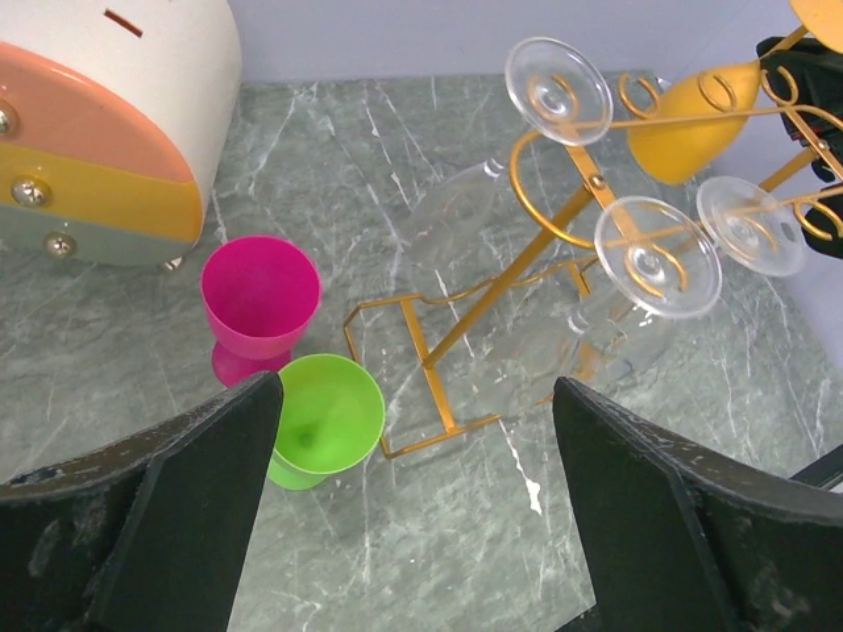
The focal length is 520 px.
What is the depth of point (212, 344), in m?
0.506
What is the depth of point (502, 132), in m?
0.757
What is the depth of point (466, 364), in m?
0.590
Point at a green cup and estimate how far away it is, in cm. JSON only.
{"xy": [335, 408], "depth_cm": 42.6}
